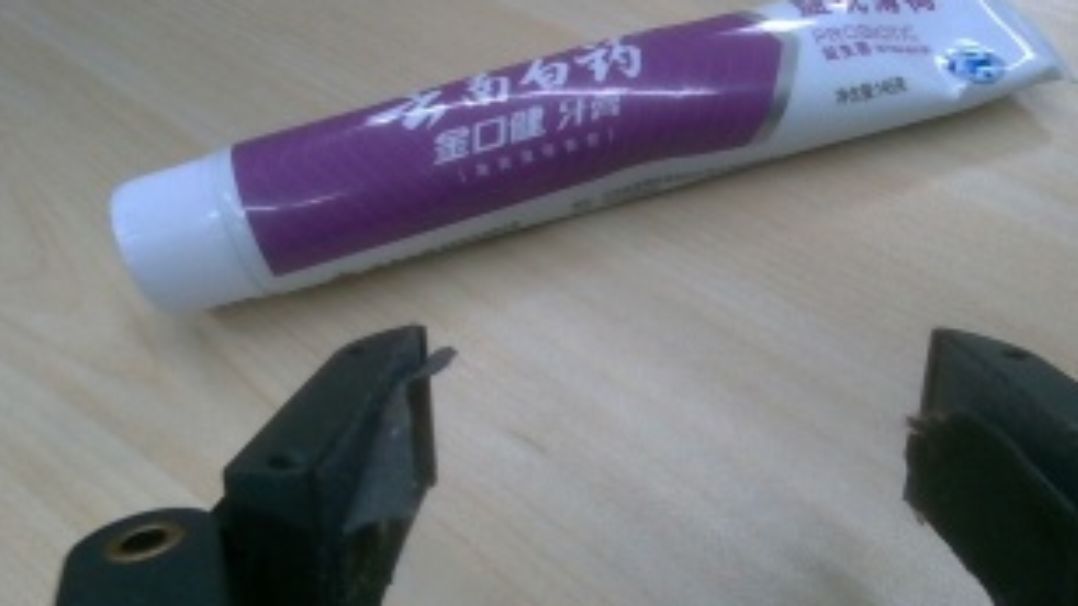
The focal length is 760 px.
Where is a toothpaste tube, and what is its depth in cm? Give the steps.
Pixel: (582, 127)
Opposite edges: (123, 251), (1012, 14)
Size in pixels = √((1012 − 123)² + (251 − 14)²) = 920 px
Physical size ≈ 18.9 cm
Distance from the camera = focal length × physical size ÷ size in pixels = 760 × 18.9 ÷ 920 = 15.6 cm
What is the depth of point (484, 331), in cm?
15.5
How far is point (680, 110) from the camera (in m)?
0.149
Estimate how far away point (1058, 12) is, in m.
0.192
